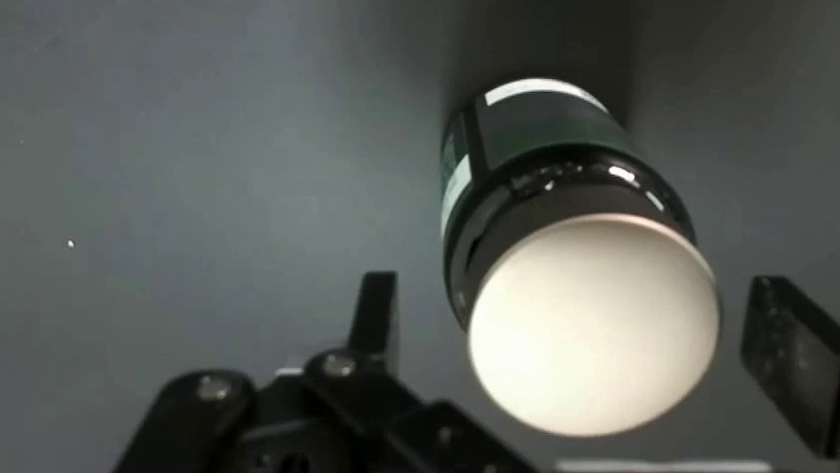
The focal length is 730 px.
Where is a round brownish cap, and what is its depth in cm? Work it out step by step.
Position in the image: (593, 325)
Edges: (469, 324), (718, 324)
Span in the image = 718 - 469 = 249 px
True span ~ 5.3 cm
Depth = focal length * true span / span in the image = 730 * 5.3 / 249 = 15.5 cm
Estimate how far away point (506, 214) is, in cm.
16.2
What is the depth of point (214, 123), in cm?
25.6
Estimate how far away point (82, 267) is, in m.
0.278
